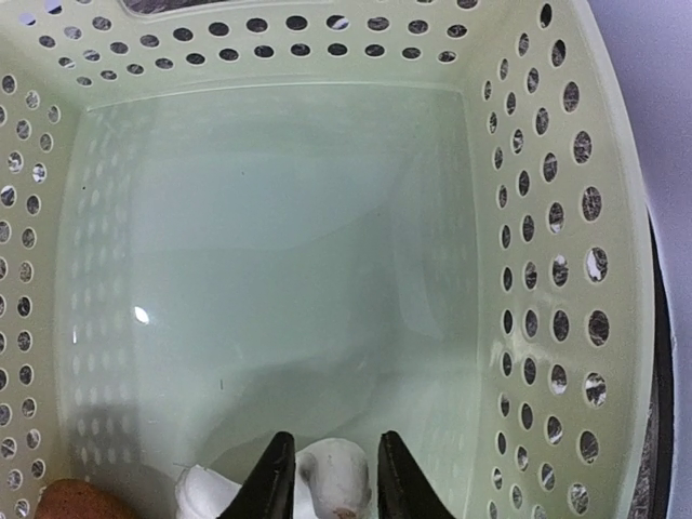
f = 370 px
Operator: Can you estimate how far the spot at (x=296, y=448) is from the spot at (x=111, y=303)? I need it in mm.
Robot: Straight line: 98mm.
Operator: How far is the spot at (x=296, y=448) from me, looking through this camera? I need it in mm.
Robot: Roughly 131mm from the viewpoint.
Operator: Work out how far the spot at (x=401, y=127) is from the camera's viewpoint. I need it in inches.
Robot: The depth is 5.8in.
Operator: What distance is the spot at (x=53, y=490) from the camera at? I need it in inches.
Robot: Roughly 3.9in.
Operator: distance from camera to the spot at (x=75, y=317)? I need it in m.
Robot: Maybe 0.138m.
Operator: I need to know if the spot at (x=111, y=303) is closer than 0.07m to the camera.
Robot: No
